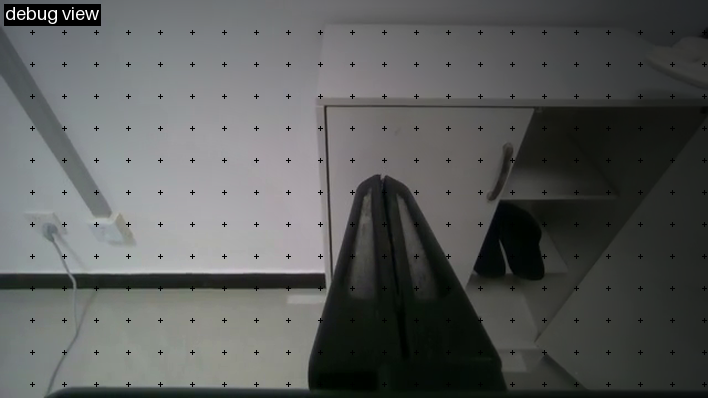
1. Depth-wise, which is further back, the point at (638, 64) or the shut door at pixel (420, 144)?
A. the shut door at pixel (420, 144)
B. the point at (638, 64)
B
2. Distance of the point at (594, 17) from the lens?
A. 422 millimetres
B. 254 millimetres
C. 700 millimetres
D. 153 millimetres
C
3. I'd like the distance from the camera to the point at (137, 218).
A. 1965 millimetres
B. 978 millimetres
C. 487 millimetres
B
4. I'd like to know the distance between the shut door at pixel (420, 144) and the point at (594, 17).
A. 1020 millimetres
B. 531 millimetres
B
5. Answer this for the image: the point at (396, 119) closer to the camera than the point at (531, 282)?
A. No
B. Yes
B
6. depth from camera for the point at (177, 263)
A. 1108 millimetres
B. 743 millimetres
A
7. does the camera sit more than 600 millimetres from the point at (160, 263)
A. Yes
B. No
A
